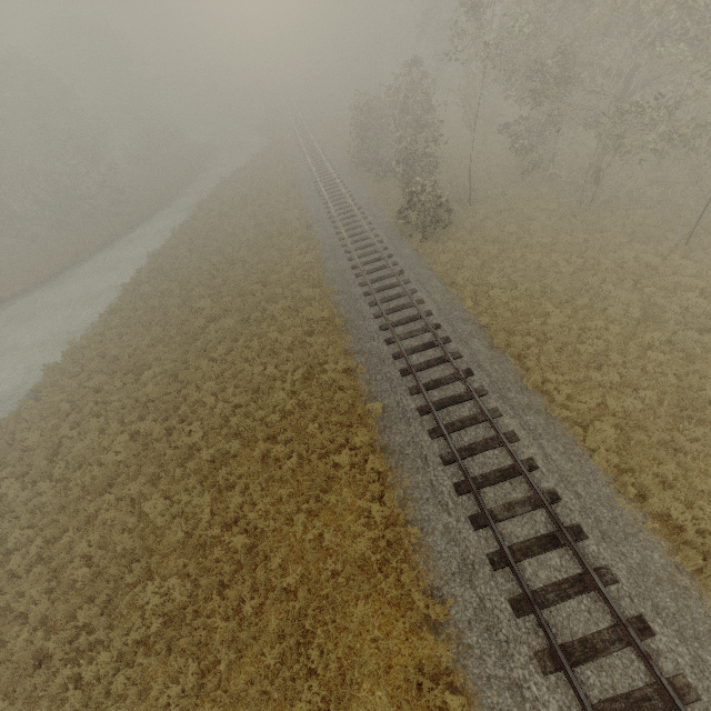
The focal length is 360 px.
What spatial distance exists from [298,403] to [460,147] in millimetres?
29880

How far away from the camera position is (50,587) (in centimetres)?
1141

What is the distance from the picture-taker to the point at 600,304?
14.8 meters

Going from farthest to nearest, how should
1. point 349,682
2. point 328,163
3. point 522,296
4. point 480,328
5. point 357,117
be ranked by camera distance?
point 328,163, point 357,117, point 522,296, point 480,328, point 349,682

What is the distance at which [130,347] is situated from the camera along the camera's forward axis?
795 inches

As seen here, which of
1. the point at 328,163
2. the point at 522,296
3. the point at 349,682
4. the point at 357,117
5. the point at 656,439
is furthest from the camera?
the point at 328,163

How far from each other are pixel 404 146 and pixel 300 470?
21143 millimetres

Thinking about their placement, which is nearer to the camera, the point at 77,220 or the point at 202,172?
the point at 77,220

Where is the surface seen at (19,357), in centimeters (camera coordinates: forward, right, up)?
(2339, -2211, -11)

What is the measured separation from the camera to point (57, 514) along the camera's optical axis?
44.3 ft

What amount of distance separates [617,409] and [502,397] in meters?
3.39

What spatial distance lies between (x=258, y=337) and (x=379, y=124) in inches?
1024

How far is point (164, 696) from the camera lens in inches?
335

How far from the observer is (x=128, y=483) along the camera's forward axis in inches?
533

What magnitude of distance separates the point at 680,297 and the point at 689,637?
41.9 feet

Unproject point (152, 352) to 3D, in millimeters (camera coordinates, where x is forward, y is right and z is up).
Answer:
(19469, -11103, 152)

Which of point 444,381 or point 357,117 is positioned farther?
point 357,117

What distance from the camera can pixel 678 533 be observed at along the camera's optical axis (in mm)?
9109

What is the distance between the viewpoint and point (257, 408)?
590 inches

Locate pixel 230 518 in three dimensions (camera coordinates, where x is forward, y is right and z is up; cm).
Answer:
(1179, -414, -540)

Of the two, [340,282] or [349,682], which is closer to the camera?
[349,682]

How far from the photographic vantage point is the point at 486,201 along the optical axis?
75.6 ft

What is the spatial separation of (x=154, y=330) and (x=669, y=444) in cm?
2357
